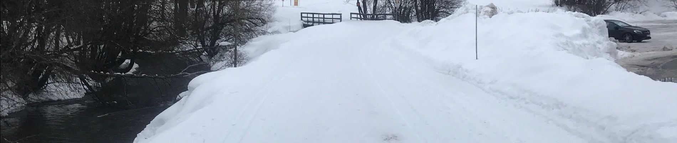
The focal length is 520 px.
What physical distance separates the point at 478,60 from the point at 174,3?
15037mm

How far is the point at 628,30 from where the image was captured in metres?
23.8

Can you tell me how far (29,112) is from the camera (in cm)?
1557

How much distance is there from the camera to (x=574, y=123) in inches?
295

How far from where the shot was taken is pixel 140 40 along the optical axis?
20.4 metres

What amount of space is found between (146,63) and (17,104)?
8.88 m

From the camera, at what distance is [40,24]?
42.5 feet

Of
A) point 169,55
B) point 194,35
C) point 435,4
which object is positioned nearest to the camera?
point 169,55

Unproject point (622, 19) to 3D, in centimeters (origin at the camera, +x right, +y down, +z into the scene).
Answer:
(2485, -457, 4575)

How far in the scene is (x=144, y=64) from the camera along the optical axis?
23.7 meters

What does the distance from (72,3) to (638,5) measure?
5916 centimetres

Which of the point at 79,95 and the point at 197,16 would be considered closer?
the point at 79,95

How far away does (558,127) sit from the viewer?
7.46 m

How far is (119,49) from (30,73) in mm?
5962

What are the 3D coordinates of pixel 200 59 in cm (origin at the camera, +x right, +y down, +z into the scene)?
(-688, -60, 2608)

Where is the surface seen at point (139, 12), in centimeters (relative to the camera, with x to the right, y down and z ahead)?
(-746, -221, 1956)

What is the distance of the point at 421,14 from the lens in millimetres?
50188

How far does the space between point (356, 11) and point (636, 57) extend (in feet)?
172

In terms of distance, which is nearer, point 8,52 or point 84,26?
point 8,52

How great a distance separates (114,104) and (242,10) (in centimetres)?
1286

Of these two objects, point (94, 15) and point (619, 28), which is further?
point (619, 28)

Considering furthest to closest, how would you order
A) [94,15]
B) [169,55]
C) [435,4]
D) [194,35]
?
[435,4] → [194,35] → [169,55] → [94,15]

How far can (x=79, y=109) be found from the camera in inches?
656
